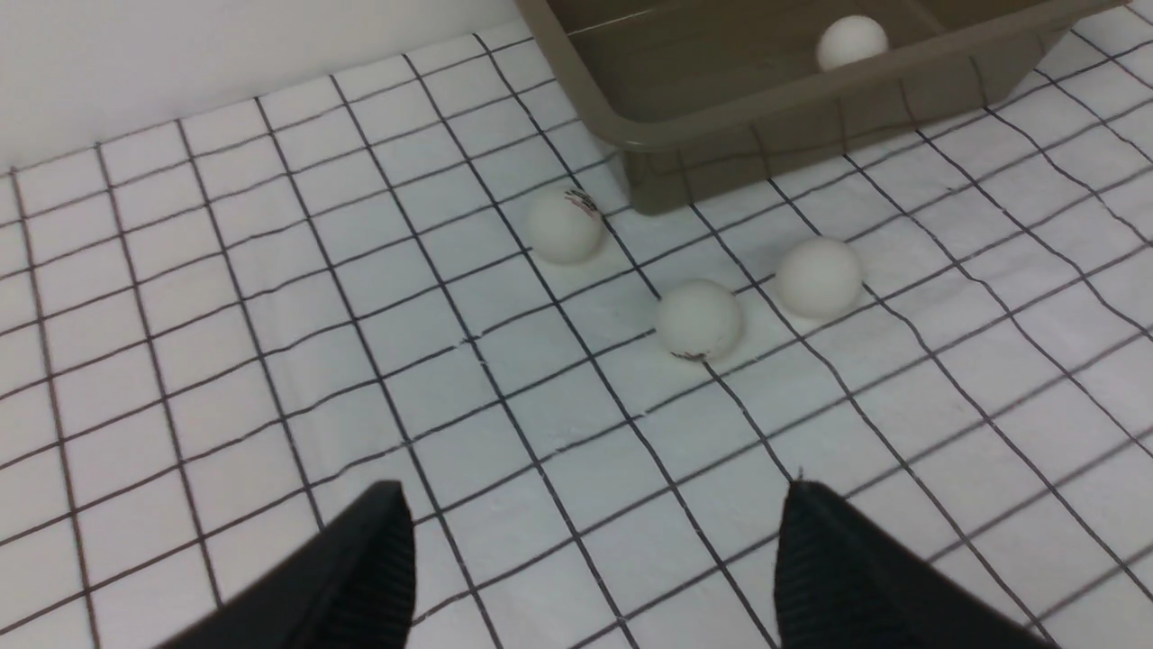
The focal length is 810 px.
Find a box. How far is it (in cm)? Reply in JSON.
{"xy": [766, 149], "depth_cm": 42.8}
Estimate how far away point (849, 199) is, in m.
0.454
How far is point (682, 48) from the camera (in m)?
0.527
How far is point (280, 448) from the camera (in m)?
0.381
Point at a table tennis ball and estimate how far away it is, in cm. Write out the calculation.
Position in the image: (565, 226)
Edges: (528, 231), (604, 222)
Span in pixels = √((604 - 528)² + (231 - 222)²) = 77 px
Actual span ≈ 4.0 cm
Distance from the camera = focal length · actual span / span in pixels = 810 · 4.0 / 77 = 42.1 cm
